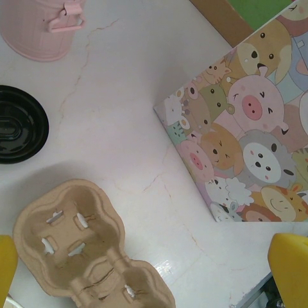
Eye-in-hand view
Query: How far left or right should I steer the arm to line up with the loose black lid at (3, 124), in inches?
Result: left 6.1 in
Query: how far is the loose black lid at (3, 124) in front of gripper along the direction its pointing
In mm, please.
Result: 201 mm
